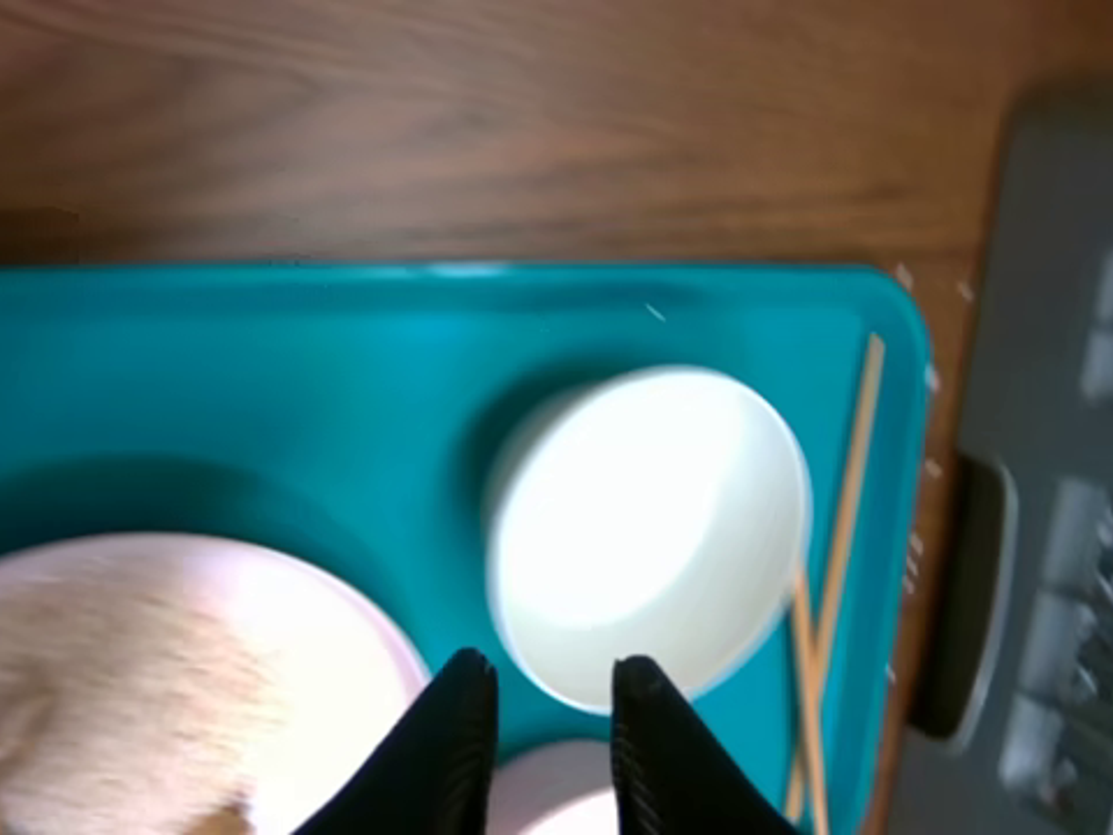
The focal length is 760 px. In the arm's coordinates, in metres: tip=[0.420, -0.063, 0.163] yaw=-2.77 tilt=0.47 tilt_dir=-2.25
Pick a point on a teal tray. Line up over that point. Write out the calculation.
Teal tray: at (272, 407)
Where the gripper would land: (348, 415)
Offset right in the image ≈ -0.023 m
Offset up in the image ≈ 0.004 m
Image right, in the arm's axes = (cos(yaw), sin(yaw)) = (cos(-2.77), sin(-2.77)) = (-0.932, -0.363)
Image up, in the arm's axes = (-sin(yaw), cos(yaw)) = (0.363, -0.932)
Move = offset right × image right + offset up × image up = -0.023 × (-0.932, -0.363) + 0.004 × (0.363, -0.932) = (0.023, 0.005) m
New position = tip + move = (0.420, -0.063) + (0.023, 0.005) = (0.443, -0.058) m
Length of the move = √(0.023² + 0.005²) = 0.024 m
Lined up before moving (within 0.02 m)? 0.024 ≥ 0.02, so no
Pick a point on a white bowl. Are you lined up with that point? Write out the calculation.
White bowl: at (650, 499)
Where the gripper would land: (348, 415)
Offset right in the image ≈ 0.113 m
Offset up in the image ≈ -0.043 m
Image right, in the arm's axes = (cos(yaw), sin(yaw)) = (cos(-2.77), sin(-2.77)) = (-0.932, -0.363)
Image up, in the arm's axes = (-sin(yaw), cos(yaw)) = (0.363, -0.932)
Move = offset right × image right + offset up × image up = 0.113 × (-0.932, -0.363) + (-0.043) × (0.363, -0.932) = (-0.121, -0.001) m
New position = tip + move = (0.420, -0.063) + (-0.121, -0.001) = (0.299, -0.064) m
Length of the move = √((-0.121)² + (-0.001)²) = 0.121 m
Lined up (within 0.02 m)? 0.121 ≥ 0.02, so no
